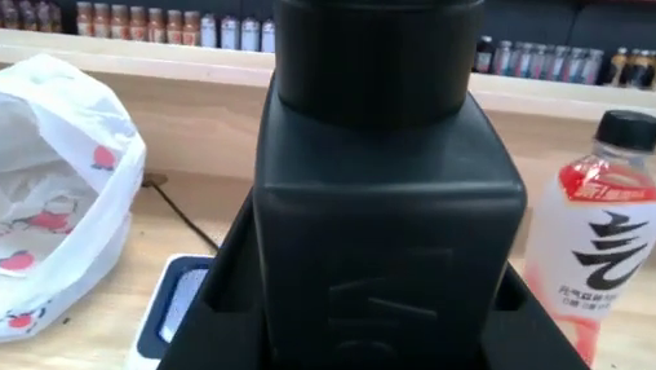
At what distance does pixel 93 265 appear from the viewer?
349mm

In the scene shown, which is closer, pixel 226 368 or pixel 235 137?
pixel 226 368

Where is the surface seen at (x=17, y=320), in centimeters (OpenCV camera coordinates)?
(-22.9, 10.0, 30.2)

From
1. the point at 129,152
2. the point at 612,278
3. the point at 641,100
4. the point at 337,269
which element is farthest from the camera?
the point at 641,100

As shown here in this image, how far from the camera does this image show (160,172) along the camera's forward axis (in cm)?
60.9

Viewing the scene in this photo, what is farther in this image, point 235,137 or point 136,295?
point 235,137

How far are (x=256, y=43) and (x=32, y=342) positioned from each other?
169.5 cm

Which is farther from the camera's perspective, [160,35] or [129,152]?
[160,35]

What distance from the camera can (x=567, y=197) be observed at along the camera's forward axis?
0.25 m

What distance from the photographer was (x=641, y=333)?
1.282ft

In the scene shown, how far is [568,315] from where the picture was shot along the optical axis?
0.26 m

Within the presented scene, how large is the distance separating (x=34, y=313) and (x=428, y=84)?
36.0cm

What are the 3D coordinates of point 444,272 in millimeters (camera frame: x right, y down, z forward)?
(17, 13, 61)

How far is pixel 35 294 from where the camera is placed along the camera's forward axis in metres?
0.31

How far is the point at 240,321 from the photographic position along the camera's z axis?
76 millimetres

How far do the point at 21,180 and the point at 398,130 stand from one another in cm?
59.3

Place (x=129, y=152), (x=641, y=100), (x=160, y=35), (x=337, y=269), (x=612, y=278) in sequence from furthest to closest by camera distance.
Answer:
(x=160, y=35), (x=641, y=100), (x=129, y=152), (x=612, y=278), (x=337, y=269)

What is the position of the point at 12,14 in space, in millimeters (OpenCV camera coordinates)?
(-1264, -681, 1687)

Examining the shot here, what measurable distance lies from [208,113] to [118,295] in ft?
0.96

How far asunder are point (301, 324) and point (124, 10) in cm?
202.8

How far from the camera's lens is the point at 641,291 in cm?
44.8

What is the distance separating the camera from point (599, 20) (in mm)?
1878
